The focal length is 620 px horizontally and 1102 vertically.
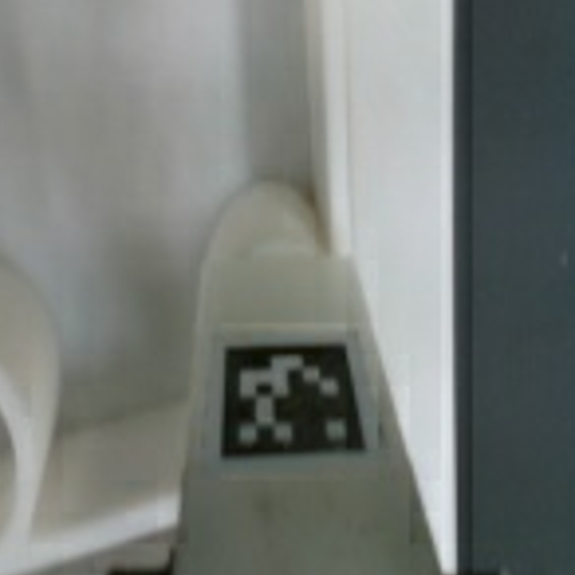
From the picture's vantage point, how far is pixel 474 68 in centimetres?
15.4

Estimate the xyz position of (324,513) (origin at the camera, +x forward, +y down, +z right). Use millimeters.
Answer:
(73, 15, 4)

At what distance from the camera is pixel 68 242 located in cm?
14.8

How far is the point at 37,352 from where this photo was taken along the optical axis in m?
0.14

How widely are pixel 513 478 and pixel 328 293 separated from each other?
104 millimetres

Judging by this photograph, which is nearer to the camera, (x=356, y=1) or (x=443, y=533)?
(x=356, y=1)

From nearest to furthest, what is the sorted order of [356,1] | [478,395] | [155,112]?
[356,1], [155,112], [478,395]

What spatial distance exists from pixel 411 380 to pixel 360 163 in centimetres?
3.0

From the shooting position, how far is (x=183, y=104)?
0.474 ft

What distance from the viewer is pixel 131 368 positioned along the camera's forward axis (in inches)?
6.15

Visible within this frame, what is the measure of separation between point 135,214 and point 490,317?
94 millimetres

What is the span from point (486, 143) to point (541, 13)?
0.069ft

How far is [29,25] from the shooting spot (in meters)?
0.14

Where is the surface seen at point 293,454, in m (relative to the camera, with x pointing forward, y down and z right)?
(0.079, 0.012, 0.001)

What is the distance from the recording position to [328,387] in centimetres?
8.7

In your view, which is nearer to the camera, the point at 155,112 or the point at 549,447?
the point at 155,112

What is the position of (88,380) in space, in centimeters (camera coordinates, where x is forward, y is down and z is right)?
(15.5, 1.3, -5.0)

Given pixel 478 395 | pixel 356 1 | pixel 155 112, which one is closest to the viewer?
pixel 356 1

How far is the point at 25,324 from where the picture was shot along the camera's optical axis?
0.14 meters

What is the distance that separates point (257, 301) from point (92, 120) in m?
0.06

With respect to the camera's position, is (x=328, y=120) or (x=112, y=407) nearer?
(x=328, y=120)

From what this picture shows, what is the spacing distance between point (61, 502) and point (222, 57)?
6.9 cm

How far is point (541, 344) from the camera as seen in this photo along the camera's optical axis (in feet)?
0.57
